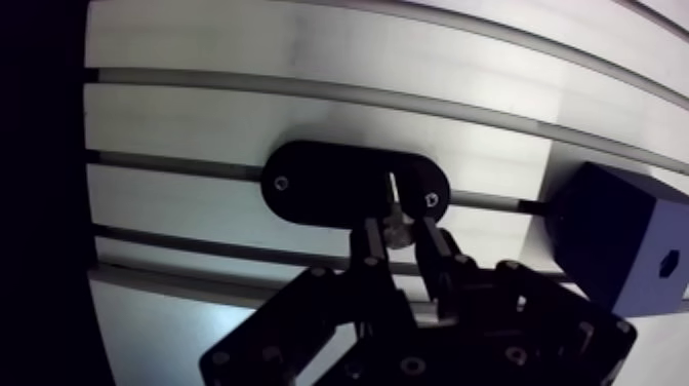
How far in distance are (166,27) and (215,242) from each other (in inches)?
5.15

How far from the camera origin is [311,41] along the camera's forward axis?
0.191 meters

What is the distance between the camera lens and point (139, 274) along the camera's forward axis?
0.233m

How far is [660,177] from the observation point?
220 mm

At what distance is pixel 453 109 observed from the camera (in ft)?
0.690

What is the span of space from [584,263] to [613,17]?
15.8cm

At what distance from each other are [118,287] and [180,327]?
0.162 feet

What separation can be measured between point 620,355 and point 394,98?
6.54 inches

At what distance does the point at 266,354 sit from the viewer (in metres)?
0.095

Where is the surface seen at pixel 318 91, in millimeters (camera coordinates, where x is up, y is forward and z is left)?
(56, 206, 6)

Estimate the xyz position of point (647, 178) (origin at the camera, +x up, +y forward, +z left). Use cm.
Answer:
(1.3, 20.3, -21.5)

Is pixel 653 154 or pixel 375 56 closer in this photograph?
pixel 375 56

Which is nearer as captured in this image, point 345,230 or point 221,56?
point 221,56

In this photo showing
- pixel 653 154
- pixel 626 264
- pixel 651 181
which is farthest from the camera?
pixel 653 154

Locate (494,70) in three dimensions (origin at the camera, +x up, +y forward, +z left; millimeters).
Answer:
(70, 197, -91)

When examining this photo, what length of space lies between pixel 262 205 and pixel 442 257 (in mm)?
114

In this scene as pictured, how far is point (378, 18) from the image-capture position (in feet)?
0.615

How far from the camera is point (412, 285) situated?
0.798ft

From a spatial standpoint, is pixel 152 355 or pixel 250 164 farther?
pixel 152 355

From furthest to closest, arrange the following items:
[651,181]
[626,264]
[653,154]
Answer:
[653,154]
[651,181]
[626,264]

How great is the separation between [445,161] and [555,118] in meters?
0.076

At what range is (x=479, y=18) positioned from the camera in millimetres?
189

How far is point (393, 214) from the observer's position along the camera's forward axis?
0.584 feet
